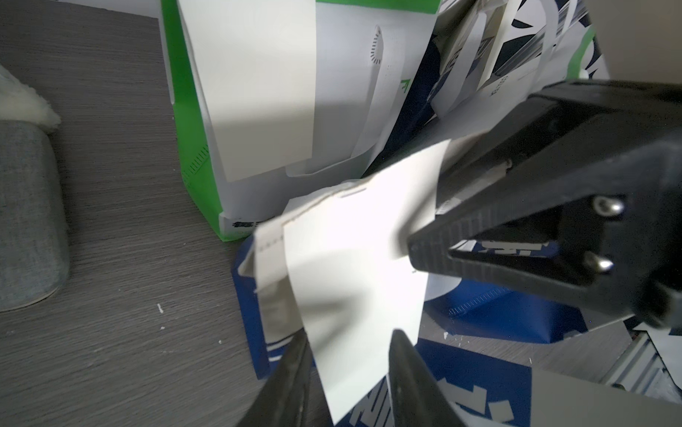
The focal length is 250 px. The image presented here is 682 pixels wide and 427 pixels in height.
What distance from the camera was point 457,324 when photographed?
0.330 metres

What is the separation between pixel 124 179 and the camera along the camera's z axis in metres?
0.275

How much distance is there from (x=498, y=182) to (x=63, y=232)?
0.333 meters

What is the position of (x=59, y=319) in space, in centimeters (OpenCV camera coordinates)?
(-24.6, 8.6, 22.6)

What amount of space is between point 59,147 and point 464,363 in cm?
44.5

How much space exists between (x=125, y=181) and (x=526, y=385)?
1.348 ft

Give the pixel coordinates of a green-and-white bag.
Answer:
(191,144)

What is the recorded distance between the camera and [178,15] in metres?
0.108

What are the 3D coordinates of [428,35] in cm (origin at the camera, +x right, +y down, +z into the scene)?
(7.3, -13.9, 20.0)

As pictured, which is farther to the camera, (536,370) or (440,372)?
(440,372)

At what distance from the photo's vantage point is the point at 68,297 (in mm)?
232

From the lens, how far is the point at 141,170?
0.284 meters

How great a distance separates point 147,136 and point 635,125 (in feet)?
1.292

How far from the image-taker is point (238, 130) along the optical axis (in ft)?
0.474

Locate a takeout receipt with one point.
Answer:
(353, 268)

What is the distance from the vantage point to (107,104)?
0.957 feet

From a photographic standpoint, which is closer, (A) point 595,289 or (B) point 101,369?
(A) point 595,289

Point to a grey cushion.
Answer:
[17,221]

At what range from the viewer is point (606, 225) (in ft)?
0.261

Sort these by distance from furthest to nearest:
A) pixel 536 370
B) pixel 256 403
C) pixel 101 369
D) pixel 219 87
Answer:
pixel 101 369 > pixel 536 370 > pixel 219 87 > pixel 256 403
